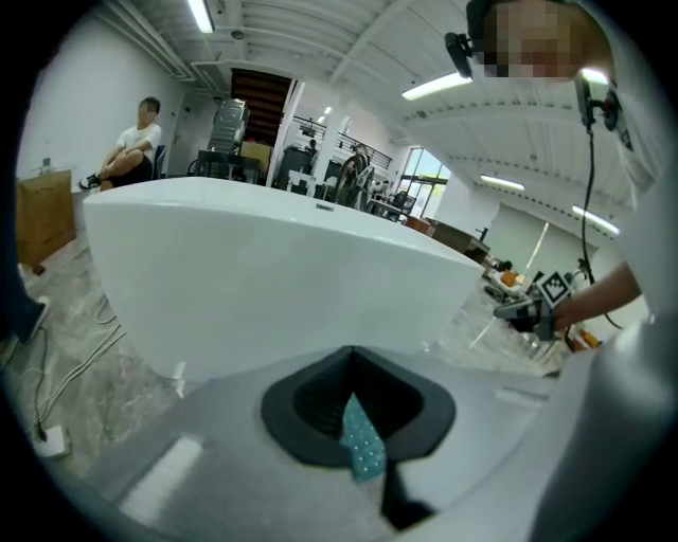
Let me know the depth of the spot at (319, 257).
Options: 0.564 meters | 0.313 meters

0.313 meters

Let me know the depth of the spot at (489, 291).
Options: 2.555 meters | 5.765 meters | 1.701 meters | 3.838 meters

2.555 meters

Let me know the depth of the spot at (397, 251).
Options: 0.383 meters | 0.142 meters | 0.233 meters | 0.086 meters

0.383 meters

